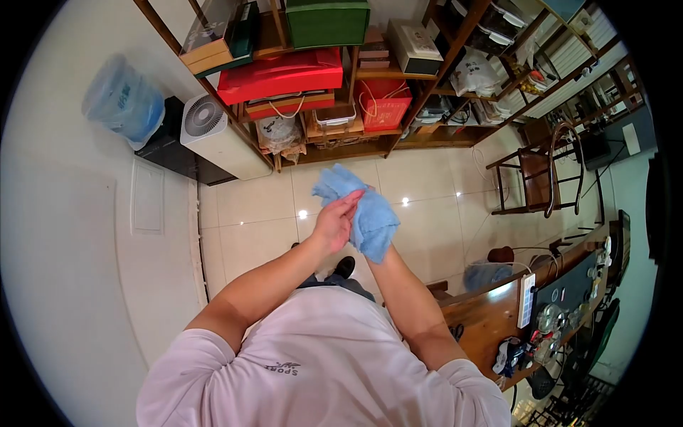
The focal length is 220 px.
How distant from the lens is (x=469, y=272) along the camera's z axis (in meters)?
1.432

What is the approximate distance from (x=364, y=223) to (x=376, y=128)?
773mm

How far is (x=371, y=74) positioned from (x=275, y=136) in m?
0.560

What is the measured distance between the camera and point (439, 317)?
0.351m

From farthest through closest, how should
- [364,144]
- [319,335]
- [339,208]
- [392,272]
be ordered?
1. [364,144]
2. [339,208]
3. [392,272]
4. [319,335]

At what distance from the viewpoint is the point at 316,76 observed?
54.8 centimetres

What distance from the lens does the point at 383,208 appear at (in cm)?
46.5

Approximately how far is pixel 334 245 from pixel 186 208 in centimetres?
137.7

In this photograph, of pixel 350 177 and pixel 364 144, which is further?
pixel 364 144

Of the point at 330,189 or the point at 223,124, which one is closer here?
the point at 330,189

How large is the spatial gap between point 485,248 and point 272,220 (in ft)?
5.735

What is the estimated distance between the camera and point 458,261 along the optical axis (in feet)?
4.867

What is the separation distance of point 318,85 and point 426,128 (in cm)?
108.4

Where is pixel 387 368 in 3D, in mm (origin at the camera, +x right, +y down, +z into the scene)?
(71, 200, 215)

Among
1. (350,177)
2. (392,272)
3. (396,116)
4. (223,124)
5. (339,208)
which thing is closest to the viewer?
(392,272)

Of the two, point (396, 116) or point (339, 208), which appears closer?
point (339, 208)

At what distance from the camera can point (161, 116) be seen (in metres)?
0.710

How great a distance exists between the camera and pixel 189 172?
54.26 inches

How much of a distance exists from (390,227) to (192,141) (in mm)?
879

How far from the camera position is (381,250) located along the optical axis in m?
0.444

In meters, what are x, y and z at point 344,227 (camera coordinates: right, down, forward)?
(0.032, 0.041, 0.491)

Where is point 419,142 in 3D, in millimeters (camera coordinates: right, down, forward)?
(650, -491, 1464)

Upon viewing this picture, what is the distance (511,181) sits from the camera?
152.1 centimetres
